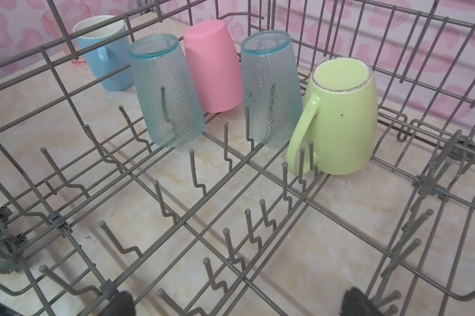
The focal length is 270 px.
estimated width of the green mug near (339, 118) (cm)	8
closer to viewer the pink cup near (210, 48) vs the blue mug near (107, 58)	pink cup
